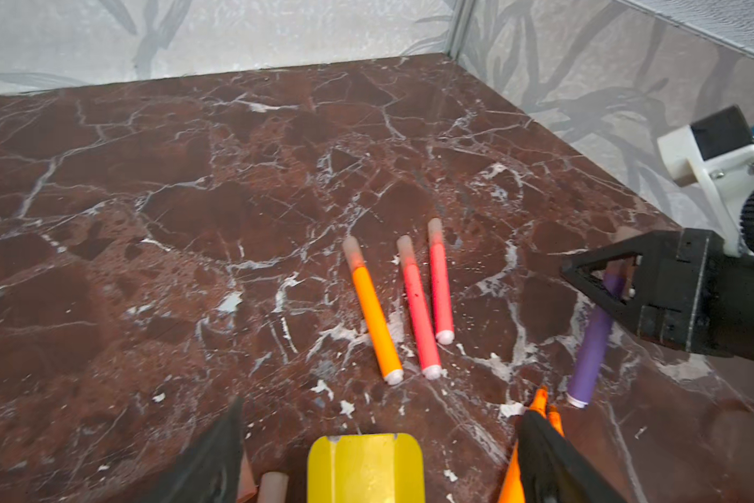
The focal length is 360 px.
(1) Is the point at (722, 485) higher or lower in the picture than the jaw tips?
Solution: Lower
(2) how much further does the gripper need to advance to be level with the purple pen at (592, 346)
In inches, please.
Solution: 5.8 in
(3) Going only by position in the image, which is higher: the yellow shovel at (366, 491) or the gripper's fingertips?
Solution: The gripper's fingertips
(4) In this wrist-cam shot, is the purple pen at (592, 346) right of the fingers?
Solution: Yes
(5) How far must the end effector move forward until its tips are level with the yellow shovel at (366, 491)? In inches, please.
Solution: 2.7 in
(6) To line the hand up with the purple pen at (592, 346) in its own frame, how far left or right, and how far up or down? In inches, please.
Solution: 6.5 in right, 4.5 in down
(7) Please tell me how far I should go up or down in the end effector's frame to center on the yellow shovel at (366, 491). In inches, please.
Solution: 5.7 in down
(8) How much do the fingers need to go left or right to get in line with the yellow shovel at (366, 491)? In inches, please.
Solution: 0.3 in left
